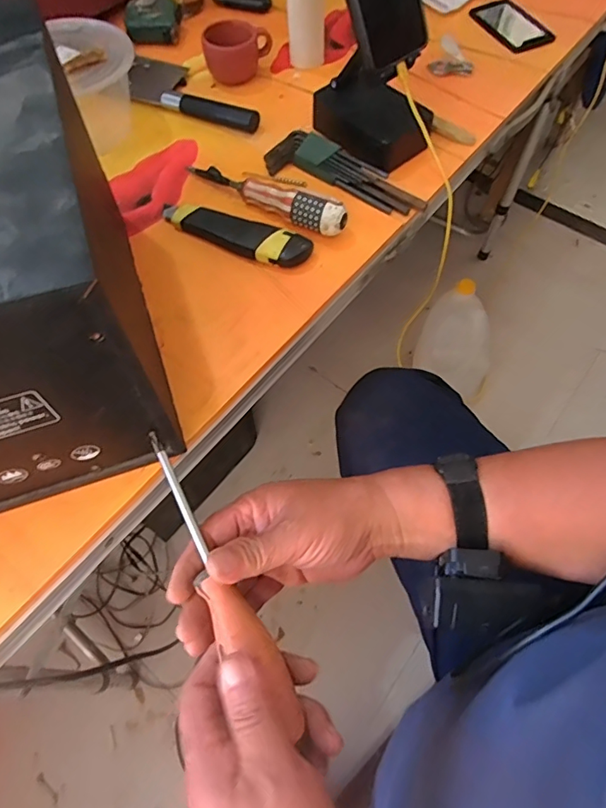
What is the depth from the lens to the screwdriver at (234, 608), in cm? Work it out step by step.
Opposite edges: (151, 445), (299, 704)
True span across the view ≈ 18.6 cm
Span in the image = √((299 − 151)² + (704 − 445)²) = 298 px
Focal length ≈ 490 px
Distance = focal length × true span / span in the image = 490 × 18.6 / 298 = 30.6 cm
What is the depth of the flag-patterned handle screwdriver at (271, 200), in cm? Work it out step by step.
Opposite edges: (189, 172), (346, 224)
True span across the view ≈ 16.7 cm
Span in the image = √((346 − 189)² + (224 − 172)²) = 165 px
Distance = focal length × true span / span in the image = 490 × 16.7 / 165 = 49.6 cm
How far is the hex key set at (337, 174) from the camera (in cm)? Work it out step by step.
Opposite edges: (265, 154), (425, 206)
True span across the view ≈ 17.9 cm
Span in the image = √((425 − 265)² + (206 − 154)²) = 168 px
Distance = focal length × true span / span in the image = 490 × 17.9 / 168 = 52.2 cm
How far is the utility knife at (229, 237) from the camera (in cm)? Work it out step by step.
Opposite edges: (162, 212), (309, 257)
True span across the view ≈ 15.0 cm
Span in the image = √((309 − 162)² + (257 − 212)²) = 154 px
Distance = focal length × true span / span in the image = 490 × 15.0 / 154 = 47.7 cm
